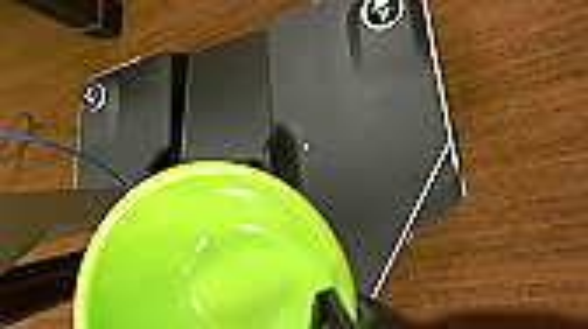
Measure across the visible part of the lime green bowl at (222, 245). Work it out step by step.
Real size ≈ 11.3 cm
Edge pixels: (89, 245), (341, 245)
Apparent size = 341 - 89 = 252 px
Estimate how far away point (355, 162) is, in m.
0.41
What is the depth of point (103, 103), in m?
0.60
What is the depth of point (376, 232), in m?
0.39
